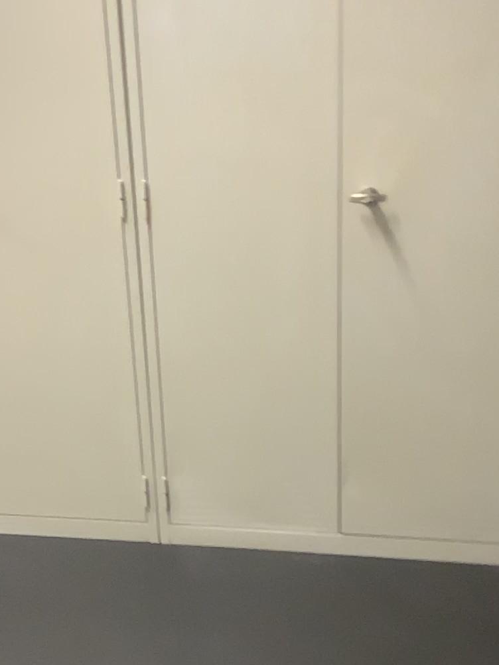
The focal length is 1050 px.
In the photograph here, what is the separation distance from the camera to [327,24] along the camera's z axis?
2.40 m

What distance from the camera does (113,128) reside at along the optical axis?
2556mm

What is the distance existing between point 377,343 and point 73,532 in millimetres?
1023

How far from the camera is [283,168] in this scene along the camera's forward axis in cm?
252

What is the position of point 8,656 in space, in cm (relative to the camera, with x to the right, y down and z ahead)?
(-55, 74, 236)

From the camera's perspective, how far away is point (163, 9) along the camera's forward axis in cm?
245

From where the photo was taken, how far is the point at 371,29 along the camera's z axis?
2389 millimetres

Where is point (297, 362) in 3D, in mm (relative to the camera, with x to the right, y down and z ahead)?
(121, 78, 2666)

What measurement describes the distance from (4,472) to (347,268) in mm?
1129

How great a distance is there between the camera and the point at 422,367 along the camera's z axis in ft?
8.56

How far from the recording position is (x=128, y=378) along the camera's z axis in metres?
2.76

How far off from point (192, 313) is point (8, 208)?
1.76 feet

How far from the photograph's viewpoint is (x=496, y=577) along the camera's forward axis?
8.75 ft

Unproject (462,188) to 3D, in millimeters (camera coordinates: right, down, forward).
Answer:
(486, -328, 2460)

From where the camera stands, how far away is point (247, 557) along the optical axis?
9.18ft
